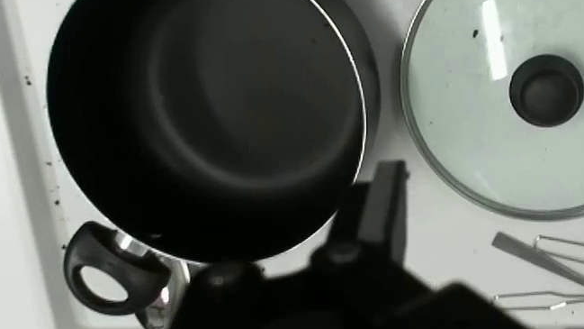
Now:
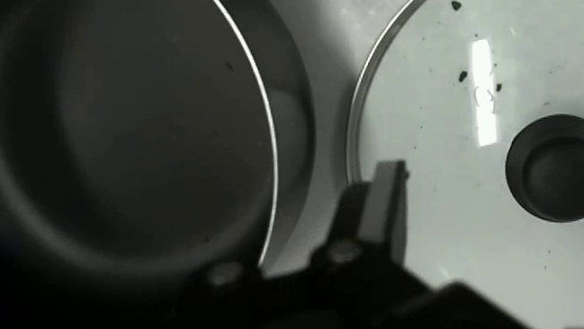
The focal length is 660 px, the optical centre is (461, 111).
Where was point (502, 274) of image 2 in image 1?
[515, 166]
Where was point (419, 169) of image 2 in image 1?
[450, 101]
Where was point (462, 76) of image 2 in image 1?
[475, 33]
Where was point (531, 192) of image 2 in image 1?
[527, 109]
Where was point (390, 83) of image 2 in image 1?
[425, 43]
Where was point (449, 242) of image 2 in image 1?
[474, 149]
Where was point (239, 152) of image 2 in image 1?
[327, 99]
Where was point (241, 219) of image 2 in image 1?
[333, 144]
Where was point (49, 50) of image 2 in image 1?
[190, 41]
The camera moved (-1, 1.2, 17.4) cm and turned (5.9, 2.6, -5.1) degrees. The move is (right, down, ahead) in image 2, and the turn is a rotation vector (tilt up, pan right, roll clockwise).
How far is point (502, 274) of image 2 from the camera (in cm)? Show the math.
Same point in image 1: (515, 166)
Lens distortion: small
Without the rotation = (515, 166) rotated by (-5.9, -2.6, 5.1) degrees = (477, 238)
Parallax in y = 238 − 274 = -36 px
Pixels from centre = 238 − 111 = 127 px
Depth = (focal length × move down − pixels from centre × move ahead) / parallax = (660 × 1.2 − 127 × 17.4) / (-36) = (792 − 2209.8) / (-36) = -1417.8 / (-36) = 39.4 cm
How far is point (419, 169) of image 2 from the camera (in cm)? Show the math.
Same point in image 1: (450, 101)
Lens distortion: small
Without the rotation = (450, 101) rotated by (-5.9, -2.6, 5.1) degrees = (418, 167)
Parallax in y = 167 − 169 = -2 px, too small to triangulate
Depth ≈ 39.5 cm
